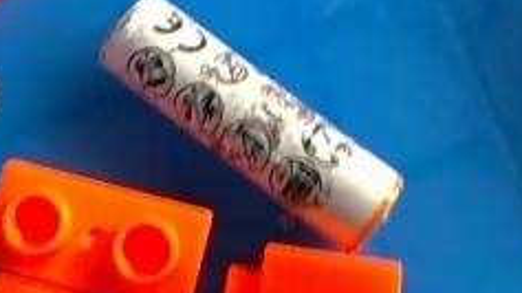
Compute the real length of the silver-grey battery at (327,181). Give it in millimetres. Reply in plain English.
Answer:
The longest side of the silver-grey battery at (327,181) is approximately 48 millimetres.
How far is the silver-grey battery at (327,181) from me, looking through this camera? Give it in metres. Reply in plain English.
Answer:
The silver-grey battery at (327,181) lies at roughly 0.124 metres from the camera.
